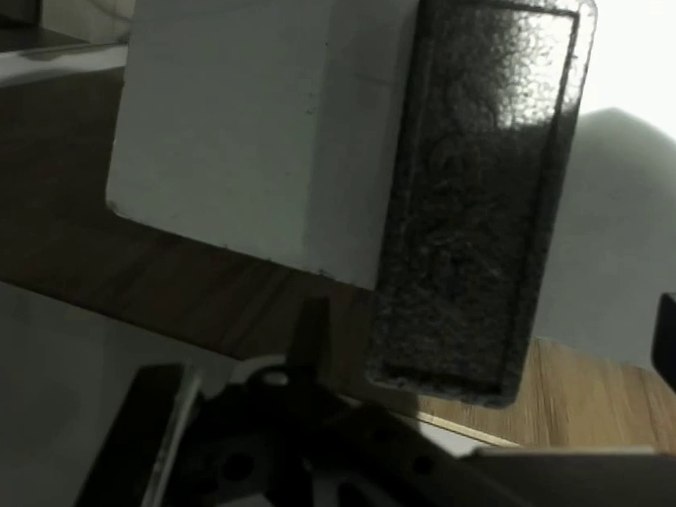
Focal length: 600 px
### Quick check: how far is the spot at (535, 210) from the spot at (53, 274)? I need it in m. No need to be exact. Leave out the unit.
0.41

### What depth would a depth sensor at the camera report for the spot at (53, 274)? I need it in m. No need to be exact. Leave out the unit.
0.48

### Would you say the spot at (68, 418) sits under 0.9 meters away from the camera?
Yes

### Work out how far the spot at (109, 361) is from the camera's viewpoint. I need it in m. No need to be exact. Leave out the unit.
0.41

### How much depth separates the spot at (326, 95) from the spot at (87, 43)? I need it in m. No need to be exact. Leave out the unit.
1.05

